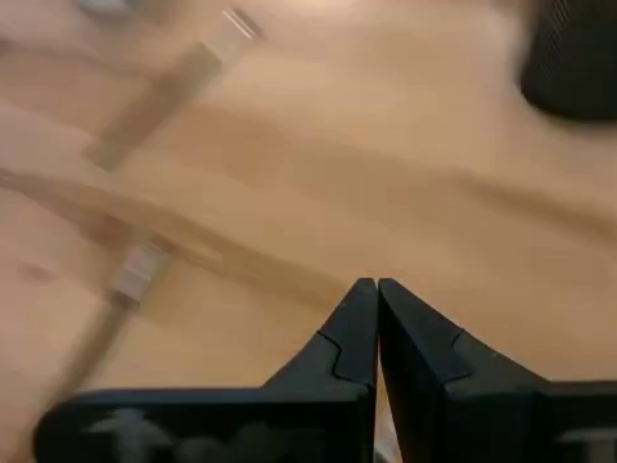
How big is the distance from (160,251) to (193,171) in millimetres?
45

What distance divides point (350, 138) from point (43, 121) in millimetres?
198

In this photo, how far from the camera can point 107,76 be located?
0.888ft

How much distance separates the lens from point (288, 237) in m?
0.200

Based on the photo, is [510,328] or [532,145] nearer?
[510,328]

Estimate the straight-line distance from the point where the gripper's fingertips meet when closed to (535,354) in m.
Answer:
0.089

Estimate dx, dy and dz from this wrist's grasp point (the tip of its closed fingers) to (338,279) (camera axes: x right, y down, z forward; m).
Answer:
(-0.006, 0.004, 0.079)

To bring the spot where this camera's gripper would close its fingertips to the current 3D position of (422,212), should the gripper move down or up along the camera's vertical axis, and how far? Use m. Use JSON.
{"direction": "up", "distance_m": 0.026}

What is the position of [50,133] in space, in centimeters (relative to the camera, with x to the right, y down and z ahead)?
(-15.7, -6.0, 26.7)

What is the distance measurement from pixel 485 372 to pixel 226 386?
0.480ft

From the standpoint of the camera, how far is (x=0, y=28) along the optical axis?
0.319 meters

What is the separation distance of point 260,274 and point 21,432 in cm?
13.2

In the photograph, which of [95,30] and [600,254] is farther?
[95,30]

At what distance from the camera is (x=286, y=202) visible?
20.7 cm

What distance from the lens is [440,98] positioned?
0.668 feet

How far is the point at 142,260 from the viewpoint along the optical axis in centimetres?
21.7

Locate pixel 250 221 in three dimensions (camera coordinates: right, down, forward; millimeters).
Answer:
(-28, -5, 208)

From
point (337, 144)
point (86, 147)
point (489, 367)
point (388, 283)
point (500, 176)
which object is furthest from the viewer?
point (86, 147)

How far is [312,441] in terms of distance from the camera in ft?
0.113

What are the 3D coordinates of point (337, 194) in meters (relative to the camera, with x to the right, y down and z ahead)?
(0.014, -0.018, 0.201)

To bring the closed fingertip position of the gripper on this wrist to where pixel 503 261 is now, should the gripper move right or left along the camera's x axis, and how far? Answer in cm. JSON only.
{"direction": "right", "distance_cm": 6.3}

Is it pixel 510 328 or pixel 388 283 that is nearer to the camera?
pixel 388 283

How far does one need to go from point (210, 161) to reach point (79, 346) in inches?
4.36

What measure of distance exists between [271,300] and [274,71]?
129 mm

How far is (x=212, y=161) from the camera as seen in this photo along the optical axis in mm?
226

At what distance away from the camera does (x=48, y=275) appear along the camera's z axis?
229 mm

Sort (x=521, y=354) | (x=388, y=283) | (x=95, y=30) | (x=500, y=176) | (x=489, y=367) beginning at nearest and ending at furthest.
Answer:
1. (x=489, y=367)
2. (x=388, y=283)
3. (x=521, y=354)
4. (x=500, y=176)
5. (x=95, y=30)
